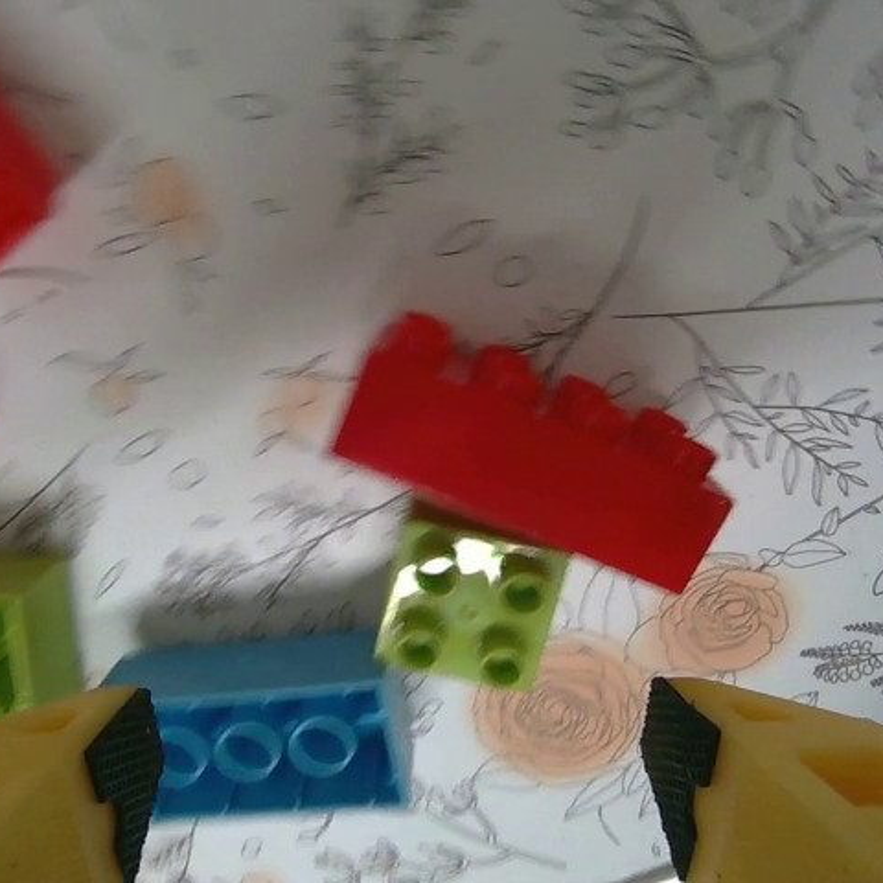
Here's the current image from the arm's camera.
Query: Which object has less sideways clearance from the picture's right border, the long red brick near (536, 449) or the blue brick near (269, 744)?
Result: The long red brick
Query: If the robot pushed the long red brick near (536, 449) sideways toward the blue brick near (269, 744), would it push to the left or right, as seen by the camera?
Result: Left
